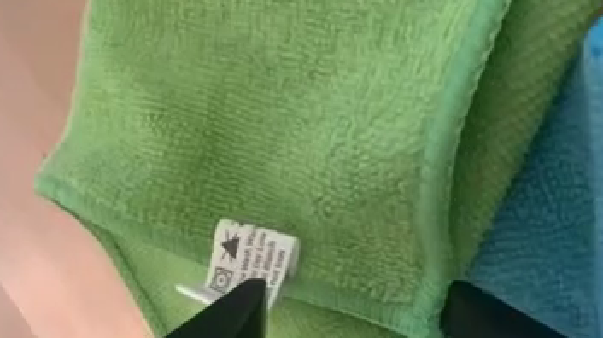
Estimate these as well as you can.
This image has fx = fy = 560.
farther target (the surface at 279,140, the surface at 82,93) = the surface at 82,93
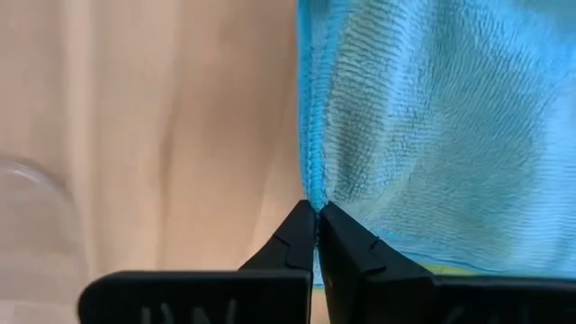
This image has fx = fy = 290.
farther target (the surface at 29,309, the surface at 533,144) = the surface at 29,309
